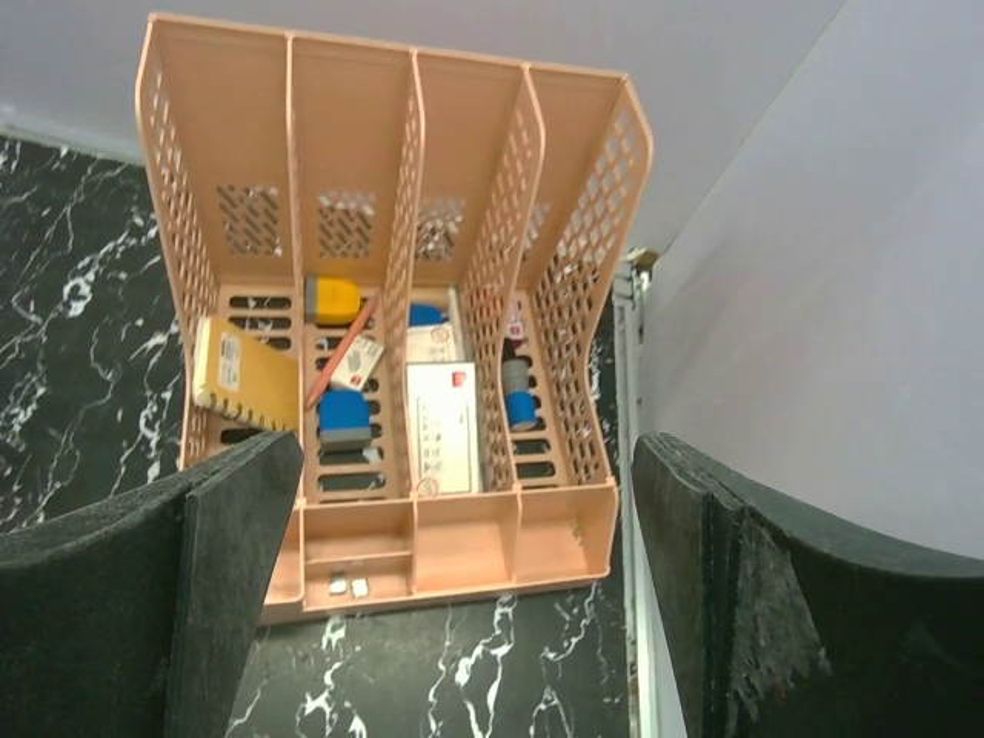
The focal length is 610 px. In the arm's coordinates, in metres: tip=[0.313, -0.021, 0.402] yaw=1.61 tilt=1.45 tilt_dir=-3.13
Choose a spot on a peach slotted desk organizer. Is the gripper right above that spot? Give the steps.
Peach slotted desk organizer: at (462, 546)
Spot straight below the gripper: (369, 660)
Offset right in the image ≈ 0.066 m
Offset up in the image ≈ 0.084 m
Image right, in the arm's axes = (cos(yaw), sin(yaw)) = (cos(1.61), sin(1.61)) = (-0.039, 0.999)
Image up, in the arm's axes = (-sin(yaw), cos(yaw)) = (-0.999, -0.039)
Move = offset right × image right + offset up × image up = 0.066 × (-0.039, 0.999) + 0.084 × (-0.999, -0.039) = (-0.086, 0.063) m
Goal = tip + move = (0.313, -0.021) + (-0.086, 0.063) = (0.227, 0.042) m
Length of the move = √((-0.086)² + 0.063²) = 0.107 m
Lined up (within 0.02 m)? 0.107 ≥ 0.02, so no
